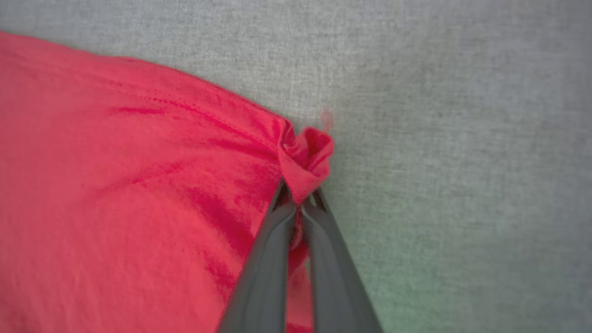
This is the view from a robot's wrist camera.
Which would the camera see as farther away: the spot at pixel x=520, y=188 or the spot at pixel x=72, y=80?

The spot at pixel x=72, y=80 sits farther back.

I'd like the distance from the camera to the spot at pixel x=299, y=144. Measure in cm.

The spot at pixel x=299, y=144 sits about 10.0 cm away.

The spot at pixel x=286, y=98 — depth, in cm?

About 10.4 cm.

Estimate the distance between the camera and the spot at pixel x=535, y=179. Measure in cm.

Roughly 9.4 cm.

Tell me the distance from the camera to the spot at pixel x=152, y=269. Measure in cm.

11.1 cm, roughly.

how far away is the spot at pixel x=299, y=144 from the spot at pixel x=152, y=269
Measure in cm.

About 9.8 cm.

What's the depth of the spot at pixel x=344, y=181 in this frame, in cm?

Approximately 10.1 cm.

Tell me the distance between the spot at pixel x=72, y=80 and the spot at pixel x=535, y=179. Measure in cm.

I'd say 23.5 cm.

